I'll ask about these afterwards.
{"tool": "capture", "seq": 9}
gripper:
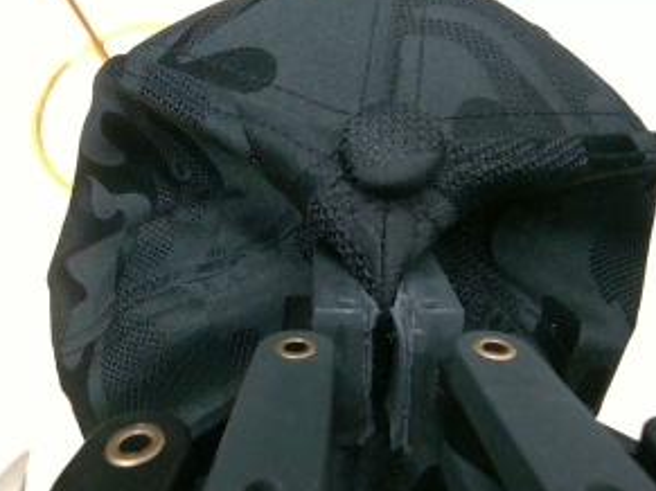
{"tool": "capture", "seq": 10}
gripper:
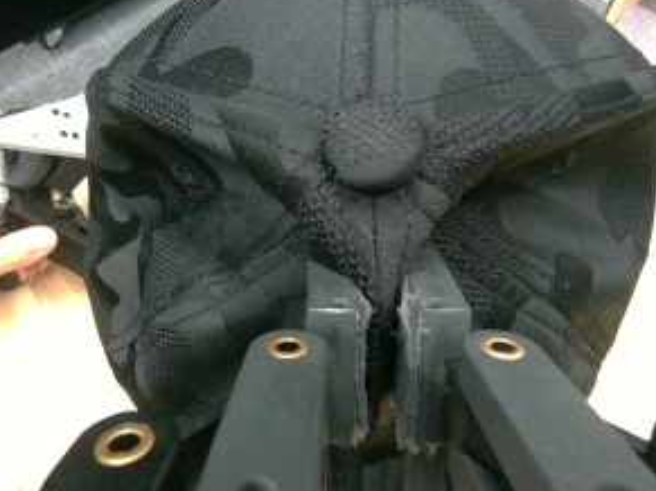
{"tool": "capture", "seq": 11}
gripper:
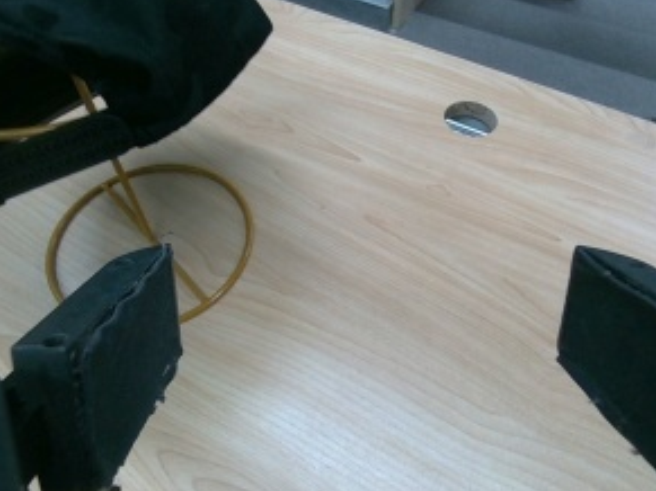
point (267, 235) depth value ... 39cm
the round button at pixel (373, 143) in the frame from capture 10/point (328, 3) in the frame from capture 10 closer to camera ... the round button at pixel (373, 143) in the frame from capture 10
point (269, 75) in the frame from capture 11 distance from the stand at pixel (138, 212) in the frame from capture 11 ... 22cm
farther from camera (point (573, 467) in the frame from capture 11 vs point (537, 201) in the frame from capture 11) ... point (537, 201) in the frame from capture 11
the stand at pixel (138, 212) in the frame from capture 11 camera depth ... 37cm
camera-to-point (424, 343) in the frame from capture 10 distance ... 8cm
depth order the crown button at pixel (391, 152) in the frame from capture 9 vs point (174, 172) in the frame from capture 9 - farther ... point (174, 172) in the frame from capture 9
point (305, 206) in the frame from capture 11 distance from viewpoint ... 41cm
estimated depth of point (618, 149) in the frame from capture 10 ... 13cm
